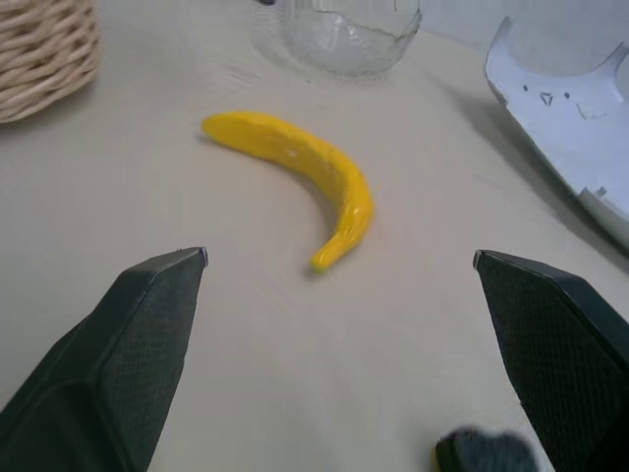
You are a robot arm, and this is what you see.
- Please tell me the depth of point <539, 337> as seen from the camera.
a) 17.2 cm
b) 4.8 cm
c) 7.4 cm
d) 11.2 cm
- c
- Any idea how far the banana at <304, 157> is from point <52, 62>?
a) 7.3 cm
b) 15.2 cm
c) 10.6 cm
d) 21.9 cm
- b
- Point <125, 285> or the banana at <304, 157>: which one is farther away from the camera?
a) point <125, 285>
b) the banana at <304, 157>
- b
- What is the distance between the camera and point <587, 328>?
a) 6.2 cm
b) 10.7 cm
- a
